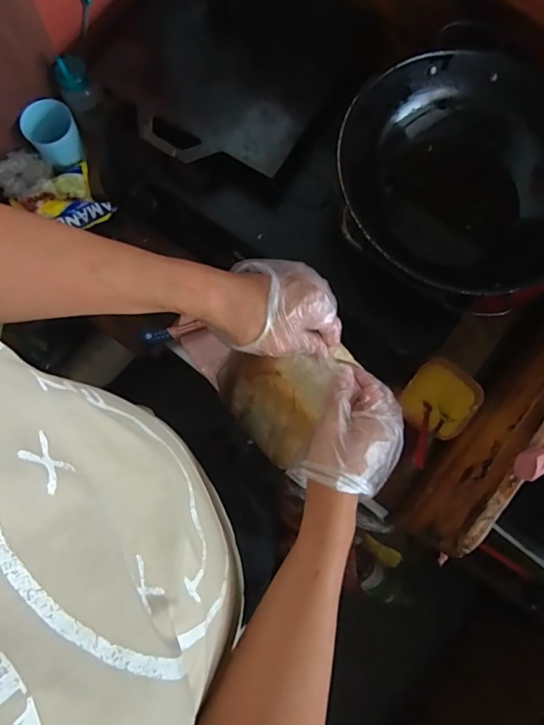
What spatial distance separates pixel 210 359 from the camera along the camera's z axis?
72.0 cm

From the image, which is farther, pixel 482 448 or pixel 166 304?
pixel 482 448

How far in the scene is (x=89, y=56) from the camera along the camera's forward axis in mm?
680

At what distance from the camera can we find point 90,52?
0.680 metres

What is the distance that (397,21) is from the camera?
615 millimetres

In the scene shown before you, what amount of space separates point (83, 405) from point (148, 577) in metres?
0.119

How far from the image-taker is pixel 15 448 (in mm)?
239

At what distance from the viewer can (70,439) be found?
0.287m

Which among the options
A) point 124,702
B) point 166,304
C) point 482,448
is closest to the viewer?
point 124,702

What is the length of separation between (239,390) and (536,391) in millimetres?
345

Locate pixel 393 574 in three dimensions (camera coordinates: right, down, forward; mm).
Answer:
(259, 451, 993)

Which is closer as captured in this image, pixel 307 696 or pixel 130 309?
pixel 307 696

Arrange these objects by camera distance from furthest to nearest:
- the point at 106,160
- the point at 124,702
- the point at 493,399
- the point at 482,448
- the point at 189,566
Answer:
the point at 106,160
the point at 493,399
the point at 482,448
the point at 189,566
the point at 124,702

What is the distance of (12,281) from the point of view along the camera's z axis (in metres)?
0.356

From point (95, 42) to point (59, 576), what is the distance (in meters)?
0.735

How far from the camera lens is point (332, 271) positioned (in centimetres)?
71.3

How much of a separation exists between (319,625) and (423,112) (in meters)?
0.575

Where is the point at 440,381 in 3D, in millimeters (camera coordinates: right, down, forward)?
(248, 29, 689)

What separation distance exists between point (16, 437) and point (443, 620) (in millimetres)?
1198

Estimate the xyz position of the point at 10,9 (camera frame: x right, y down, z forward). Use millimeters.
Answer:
(-331, -446, 604)

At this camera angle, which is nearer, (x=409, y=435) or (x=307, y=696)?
(x=307, y=696)

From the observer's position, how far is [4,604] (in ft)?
0.636

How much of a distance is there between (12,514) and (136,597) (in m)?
0.076
